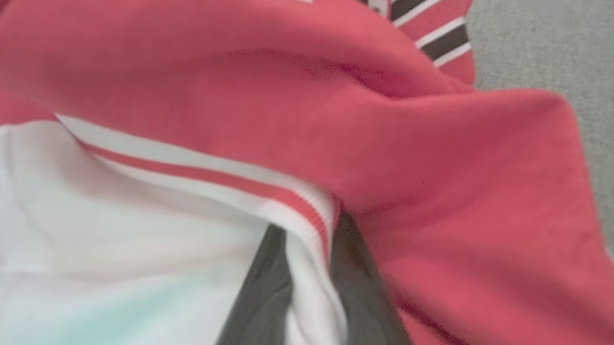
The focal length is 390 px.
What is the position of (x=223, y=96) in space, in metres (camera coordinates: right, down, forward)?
(-0.018, -0.017, 0.086)

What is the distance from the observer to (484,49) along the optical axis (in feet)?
0.58

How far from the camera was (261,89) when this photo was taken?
0.278 ft

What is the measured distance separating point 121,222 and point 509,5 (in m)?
0.21

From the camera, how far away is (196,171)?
91 millimetres

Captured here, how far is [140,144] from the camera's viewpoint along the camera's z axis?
9.2cm

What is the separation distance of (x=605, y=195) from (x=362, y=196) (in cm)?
9.6

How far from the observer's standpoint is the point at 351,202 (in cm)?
8.8

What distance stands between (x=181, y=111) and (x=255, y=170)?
0.02 meters

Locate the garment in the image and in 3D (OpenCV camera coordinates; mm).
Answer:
[296, 95], at (-2, -17, 85)

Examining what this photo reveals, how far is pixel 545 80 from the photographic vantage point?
0.533 ft

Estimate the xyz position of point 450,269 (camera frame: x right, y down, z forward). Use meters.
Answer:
(0.030, 0.021, 0.080)

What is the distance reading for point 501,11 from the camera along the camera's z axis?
0.20 metres

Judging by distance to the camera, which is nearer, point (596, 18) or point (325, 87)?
point (325, 87)

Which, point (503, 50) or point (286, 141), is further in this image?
point (503, 50)

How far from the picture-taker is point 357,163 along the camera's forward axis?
8.6cm

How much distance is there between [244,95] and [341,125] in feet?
0.07

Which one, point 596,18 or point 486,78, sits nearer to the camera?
point 486,78
